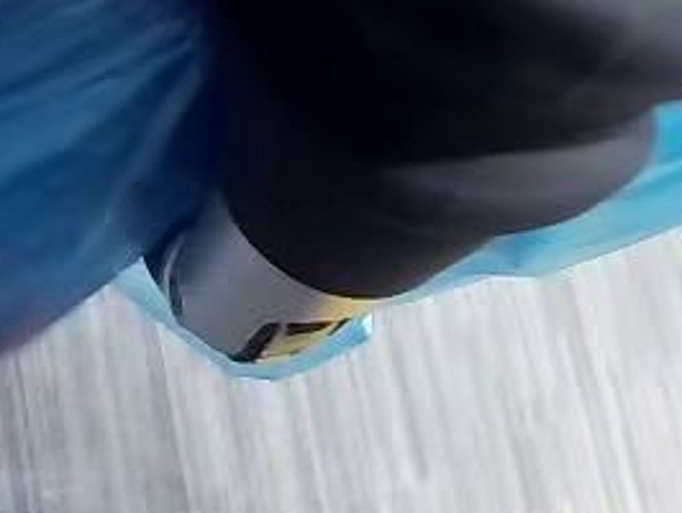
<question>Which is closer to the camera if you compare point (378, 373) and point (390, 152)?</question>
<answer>I'd say point (390, 152).</answer>
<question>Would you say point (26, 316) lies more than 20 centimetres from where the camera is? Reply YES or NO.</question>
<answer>NO.</answer>
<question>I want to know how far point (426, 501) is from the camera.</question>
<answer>116.2 centimetres from the camera.</answer>
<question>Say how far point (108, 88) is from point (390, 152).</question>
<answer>About 3.6 centimetres, straight-line.</answer>
